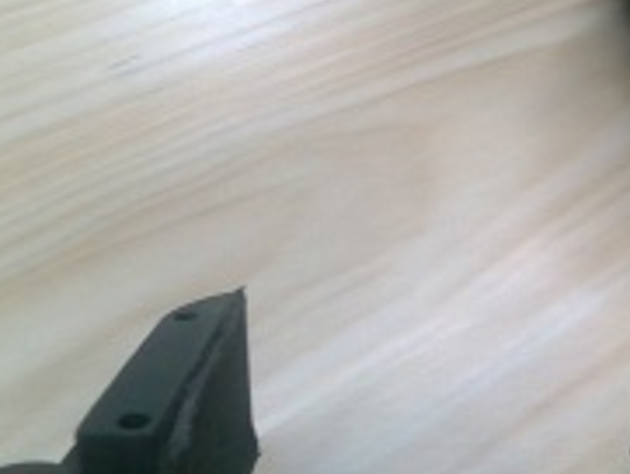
line length the surface at (168, 346) to the surface at (64, 169): 9 cm
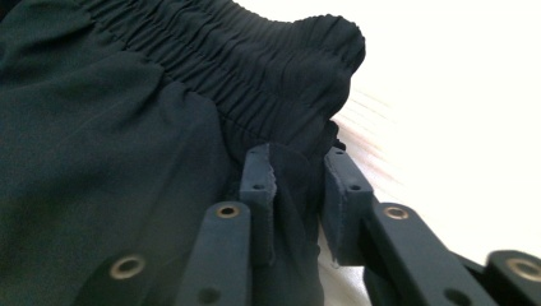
line length the surface at (55, 42) to the waistband at (255, 70): 13 cm
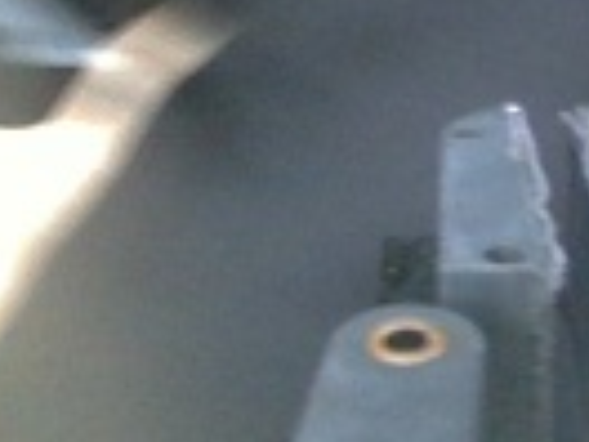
line length the surface at (64, 154) to the surface at (78, 421): 6 cm
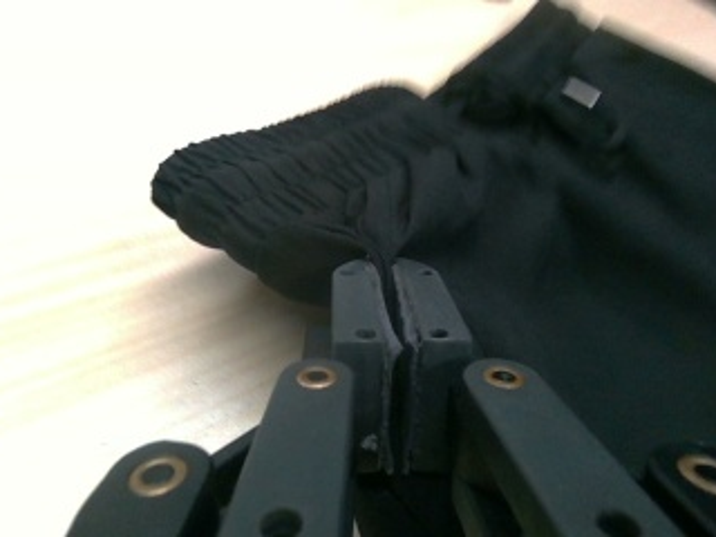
line length the surface at (670, 332) to the black fabric shorts at (580, 249): 5 cm
